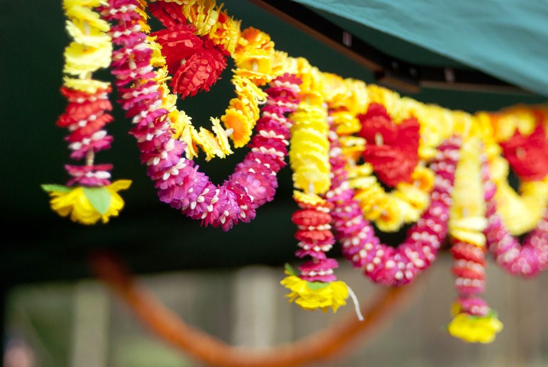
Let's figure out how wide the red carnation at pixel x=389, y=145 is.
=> My estimate is 0.08 m.
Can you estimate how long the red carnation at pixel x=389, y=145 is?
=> close to 0.11 m
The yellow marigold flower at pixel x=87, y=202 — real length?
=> Looks like 0.07 m.
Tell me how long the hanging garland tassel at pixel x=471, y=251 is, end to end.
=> I'd guess 0.28 m.
